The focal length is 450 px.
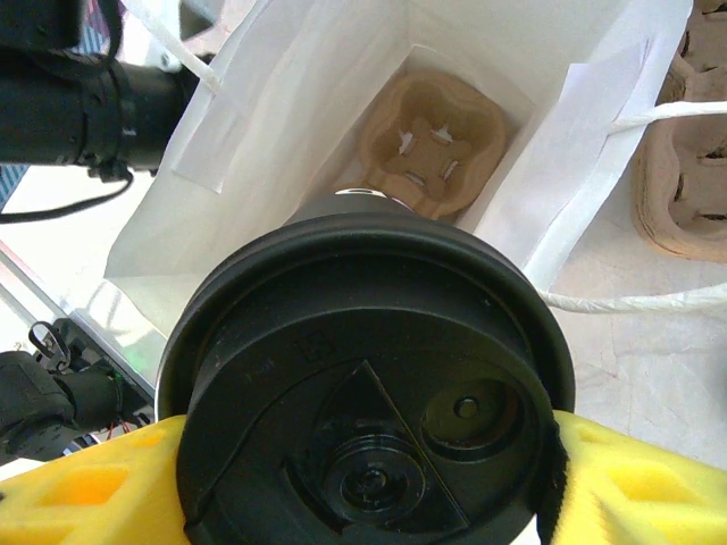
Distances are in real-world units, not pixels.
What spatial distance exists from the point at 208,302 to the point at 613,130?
0.15 meters

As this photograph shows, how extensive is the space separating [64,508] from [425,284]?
62mm

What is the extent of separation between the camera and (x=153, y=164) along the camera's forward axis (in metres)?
0.26

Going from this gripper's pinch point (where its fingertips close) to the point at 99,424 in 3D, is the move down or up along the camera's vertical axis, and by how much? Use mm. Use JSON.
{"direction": "down", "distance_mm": 111}

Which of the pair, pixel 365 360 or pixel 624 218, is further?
pixel 624 218

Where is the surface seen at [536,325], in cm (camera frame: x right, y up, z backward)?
(3.5, -1.0, -8.7)

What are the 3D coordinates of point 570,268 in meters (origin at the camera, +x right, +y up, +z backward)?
(0.179, 0.005, -0.373)

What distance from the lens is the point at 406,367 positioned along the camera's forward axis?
74 mm

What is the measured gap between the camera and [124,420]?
1.487ft

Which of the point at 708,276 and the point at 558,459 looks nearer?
the point at 558,459

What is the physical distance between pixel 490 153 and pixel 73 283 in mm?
460

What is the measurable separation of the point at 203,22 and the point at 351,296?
0.26 m

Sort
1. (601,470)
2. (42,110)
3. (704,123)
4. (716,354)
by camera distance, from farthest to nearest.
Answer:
(716,354)
(704,123)
(42,110)
(601,470)

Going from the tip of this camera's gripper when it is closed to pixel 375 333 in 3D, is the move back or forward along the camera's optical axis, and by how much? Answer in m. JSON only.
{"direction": "back", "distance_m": 0.022}

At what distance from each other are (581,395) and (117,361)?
1.491 feet

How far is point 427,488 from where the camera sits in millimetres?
82

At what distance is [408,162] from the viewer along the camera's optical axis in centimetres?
41.1

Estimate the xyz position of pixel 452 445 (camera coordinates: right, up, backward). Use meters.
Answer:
(0.017, -0.032, -0.082)

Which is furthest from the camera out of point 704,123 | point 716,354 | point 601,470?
point 716,354

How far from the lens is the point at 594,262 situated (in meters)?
0.37

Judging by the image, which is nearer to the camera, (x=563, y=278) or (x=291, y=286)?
(x=291, y=286)

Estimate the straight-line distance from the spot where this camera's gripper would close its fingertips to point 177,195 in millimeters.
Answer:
175

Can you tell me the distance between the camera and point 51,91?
7.83 inches

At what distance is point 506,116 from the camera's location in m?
0.36

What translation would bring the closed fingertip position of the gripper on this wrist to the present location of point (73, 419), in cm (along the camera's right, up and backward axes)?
(-25.3, -9.4, -29.8)

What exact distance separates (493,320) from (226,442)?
50 mm

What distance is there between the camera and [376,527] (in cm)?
8.4
